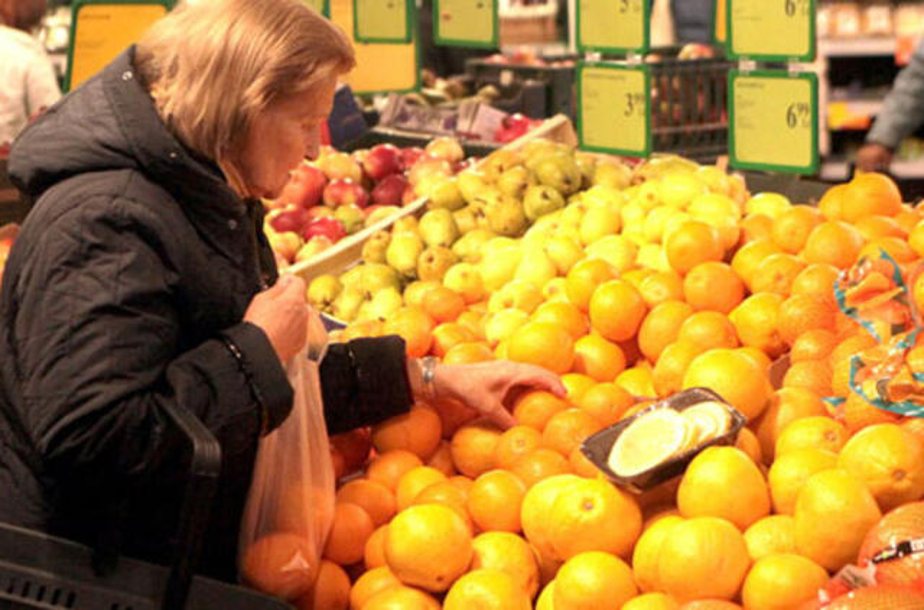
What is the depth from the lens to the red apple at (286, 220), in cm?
421.1
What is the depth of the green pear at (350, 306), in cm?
342.4
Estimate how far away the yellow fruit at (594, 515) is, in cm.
177.2
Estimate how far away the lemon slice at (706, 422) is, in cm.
188.6
